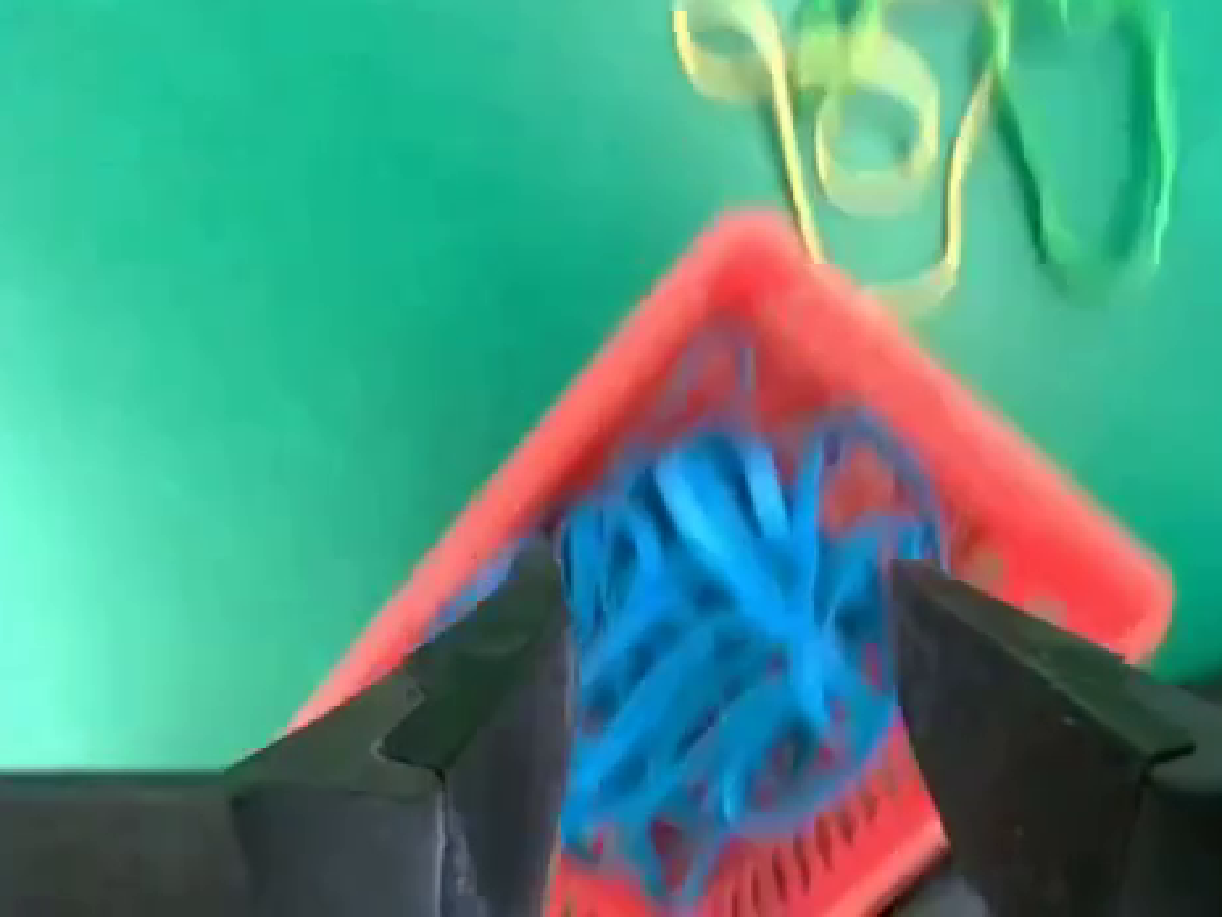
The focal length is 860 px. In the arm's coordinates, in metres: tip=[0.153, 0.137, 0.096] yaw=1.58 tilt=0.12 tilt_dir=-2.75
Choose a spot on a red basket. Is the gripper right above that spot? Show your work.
Red basket: at (1067, 562)
Where the gripper would land: (720, 433)
Offset right in the image ≈ 0.071 m
Offset up in the image ≈ -0.021 m
Image right, in the arm's axes = (cos(yaw), sin(yaw)) = (cos(1.58), sin(1.58)) = (-0.009, 1.000)
Image up, in the arm's axes = (-sin(yaw), cos(yaw)) = (-1.000, -0.009)
Move = offset right * image right + offset up * image up = 0.071 * (-0.009, 1.000) + (-0.021) * (-1.000, -0.009) = (0.020, 0.071) m
New position = tip + move = (0.153, 0.137) + (0.020, 0.071) = (0.173, 0.208) m
Distance to move = sqrt(0.020^2 + 0.071^2) = 0.074 m
Lined up (within 0.02 m)? 0.074 >= 0.02, so no
